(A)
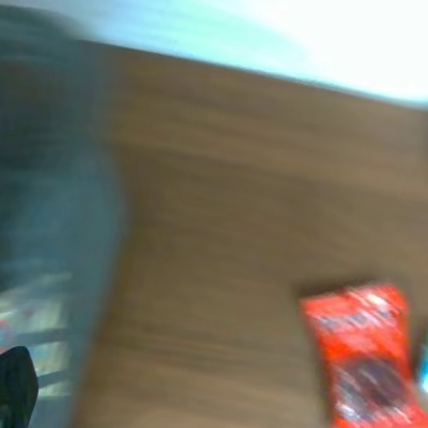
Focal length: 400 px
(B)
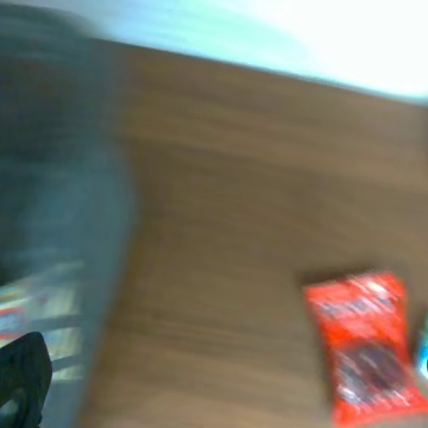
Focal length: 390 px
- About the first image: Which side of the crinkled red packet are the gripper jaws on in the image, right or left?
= left
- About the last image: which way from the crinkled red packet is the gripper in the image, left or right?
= left
